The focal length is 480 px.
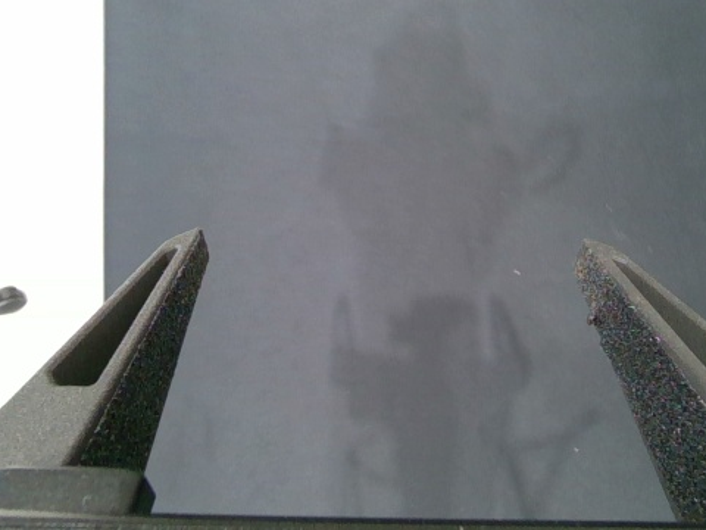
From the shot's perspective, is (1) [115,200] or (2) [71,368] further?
(1) [115,200]

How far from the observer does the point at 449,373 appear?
0.33 m

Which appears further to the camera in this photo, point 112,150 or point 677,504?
point 112,150

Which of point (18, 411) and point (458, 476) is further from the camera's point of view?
point (458, 476)

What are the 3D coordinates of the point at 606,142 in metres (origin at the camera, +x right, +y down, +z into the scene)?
(0.169, -0.082, 0.317)

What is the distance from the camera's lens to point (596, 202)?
0.32 meters

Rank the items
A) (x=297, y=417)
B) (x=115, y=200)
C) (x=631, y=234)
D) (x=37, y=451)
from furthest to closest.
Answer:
(x=115, y=200)
(x=297, y=417)
(x=631, y=234)
(x=37, y=451)

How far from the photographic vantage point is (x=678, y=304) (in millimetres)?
99

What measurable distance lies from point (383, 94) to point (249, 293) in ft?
0.57

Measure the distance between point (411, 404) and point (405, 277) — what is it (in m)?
0.09

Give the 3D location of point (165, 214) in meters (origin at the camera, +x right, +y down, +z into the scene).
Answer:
(-0.144, -0.039, 0.367)

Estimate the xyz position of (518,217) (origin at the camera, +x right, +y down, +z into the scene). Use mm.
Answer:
(113, -33, 325)

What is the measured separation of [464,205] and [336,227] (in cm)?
9.1

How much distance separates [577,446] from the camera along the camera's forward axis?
0.31 metres

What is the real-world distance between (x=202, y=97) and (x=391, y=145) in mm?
152

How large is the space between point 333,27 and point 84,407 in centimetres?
34.1

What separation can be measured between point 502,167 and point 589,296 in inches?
8.81

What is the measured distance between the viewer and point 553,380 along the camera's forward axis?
31.7 cm

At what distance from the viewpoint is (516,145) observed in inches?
12.84

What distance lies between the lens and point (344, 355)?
1.120 ft

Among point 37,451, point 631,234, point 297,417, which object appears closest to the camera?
point 37,451

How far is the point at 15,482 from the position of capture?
6.1cm

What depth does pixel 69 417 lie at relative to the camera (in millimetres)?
71
